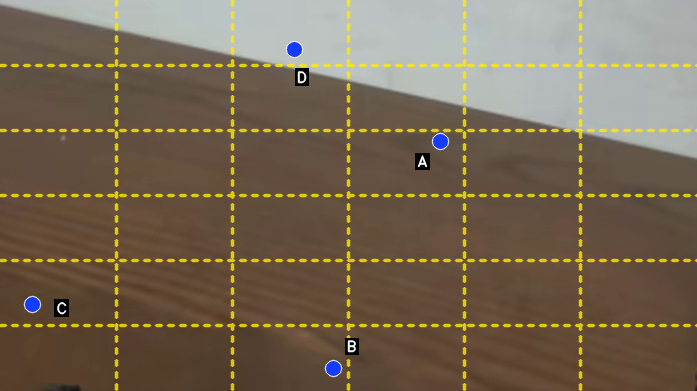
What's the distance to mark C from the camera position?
approx. 32.5 cm

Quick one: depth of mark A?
approx. 54.4 cm

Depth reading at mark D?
approx. 61.6 cm

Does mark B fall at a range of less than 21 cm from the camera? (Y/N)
N

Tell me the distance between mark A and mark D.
approx. 17.7 cm

